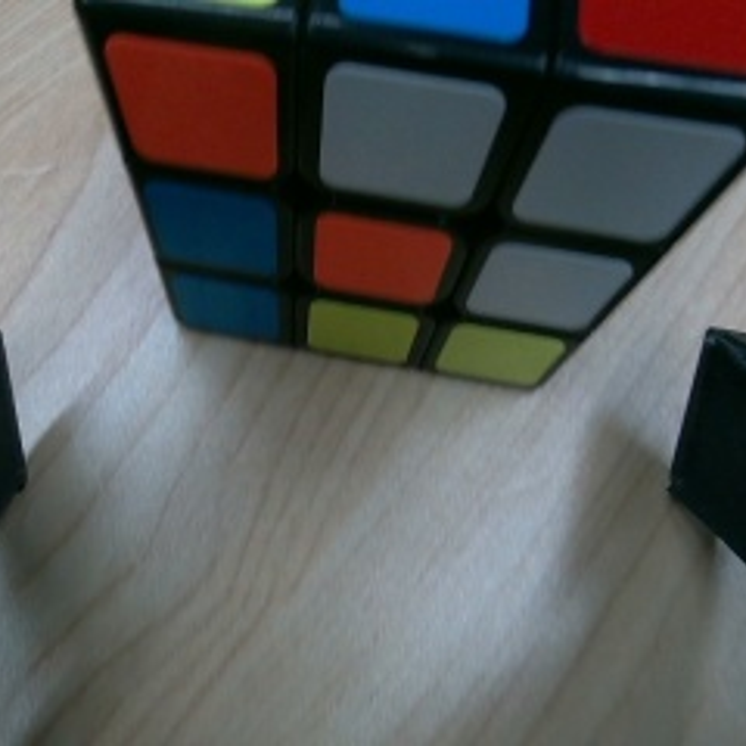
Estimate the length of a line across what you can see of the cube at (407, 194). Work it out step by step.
True size: about 5.5 cm
Endpoints: (138, 194), (719, 194)
Apparent size = 719 - 138 = 581 px
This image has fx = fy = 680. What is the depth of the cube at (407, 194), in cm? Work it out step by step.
Depth = focal length * true size / apparent size = 680 * 5.5 / 581 = 6.4 cm
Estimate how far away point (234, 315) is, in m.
0.096
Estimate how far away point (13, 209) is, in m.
0.113
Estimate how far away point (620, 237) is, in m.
0.065
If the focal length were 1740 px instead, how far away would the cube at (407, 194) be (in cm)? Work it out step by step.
Depth = focal length * true size / apparent size = 1740 * 5.5 / 581 = 16.5 cm
